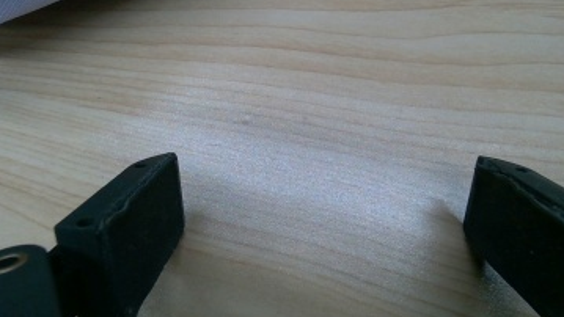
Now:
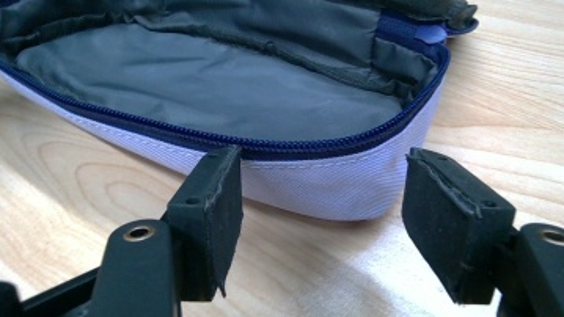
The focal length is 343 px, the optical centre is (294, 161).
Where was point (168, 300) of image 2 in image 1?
on the gripper
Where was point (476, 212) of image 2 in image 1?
on the gripper
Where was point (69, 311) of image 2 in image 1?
on the gripper
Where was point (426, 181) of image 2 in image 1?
on the gripper
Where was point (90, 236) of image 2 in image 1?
out of view
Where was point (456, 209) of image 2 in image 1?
on the gripper
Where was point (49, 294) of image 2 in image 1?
on the gripper
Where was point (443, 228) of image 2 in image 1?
on the gripper
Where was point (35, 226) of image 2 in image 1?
out of view
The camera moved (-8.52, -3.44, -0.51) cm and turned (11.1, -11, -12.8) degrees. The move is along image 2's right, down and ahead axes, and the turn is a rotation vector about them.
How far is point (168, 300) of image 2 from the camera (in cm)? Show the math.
In image 1: it moves with the camera, so can't triangulate
Depth by eye ≈ 5.0 cm
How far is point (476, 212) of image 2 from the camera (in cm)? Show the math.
In image 1: it moves with the camera, so can't triangulate
Depth by eye ≈ 6.6 cm
